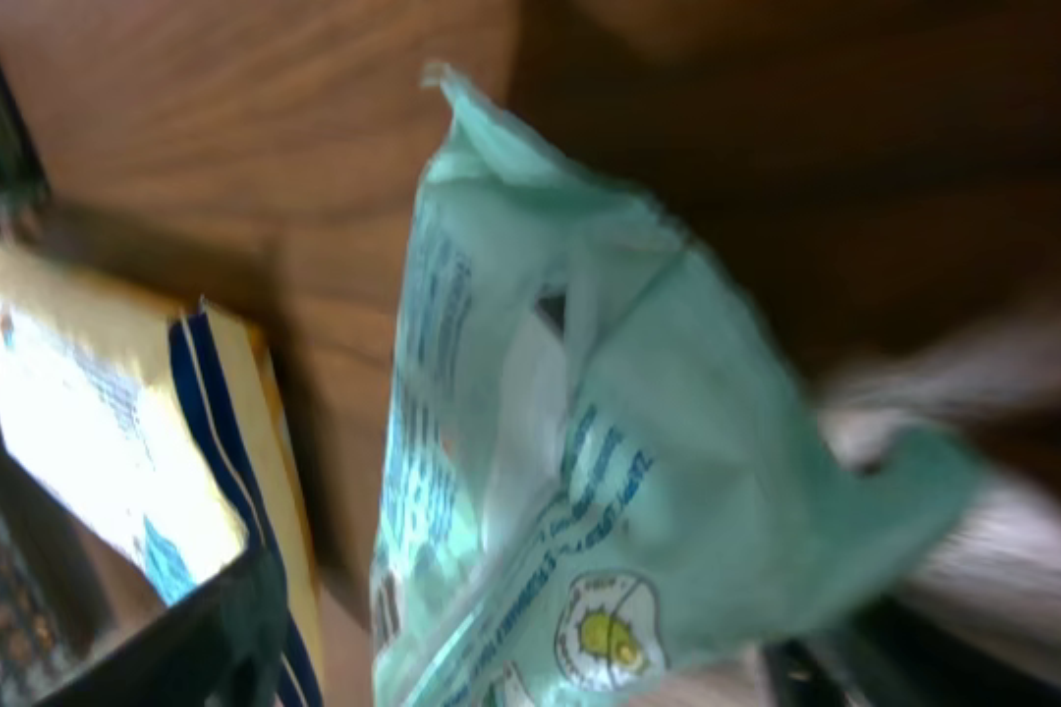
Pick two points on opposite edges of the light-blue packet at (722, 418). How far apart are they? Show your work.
Real span: about 7.4 cm
Endpoints: (393, 384), (960, 444)
Span in the image = sqrt((960 - 393)^2 + (444 - 384)^2) = 570 px
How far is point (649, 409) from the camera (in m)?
0.066
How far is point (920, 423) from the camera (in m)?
0.074
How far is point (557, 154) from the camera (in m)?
0.091
